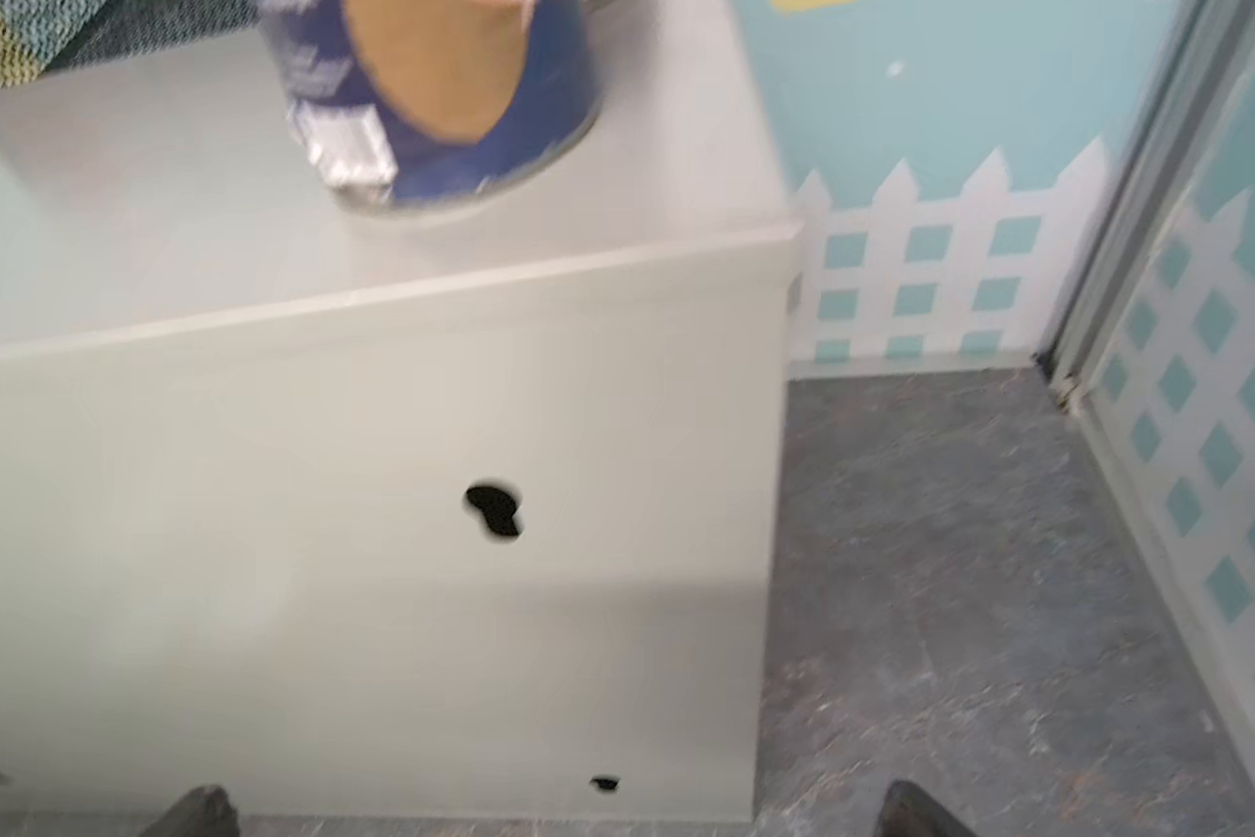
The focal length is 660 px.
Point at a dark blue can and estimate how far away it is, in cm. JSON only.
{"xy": [444, 45], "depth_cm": 12.4}
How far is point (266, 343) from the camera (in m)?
0.141
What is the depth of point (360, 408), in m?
0.153
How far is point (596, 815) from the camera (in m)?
0.379
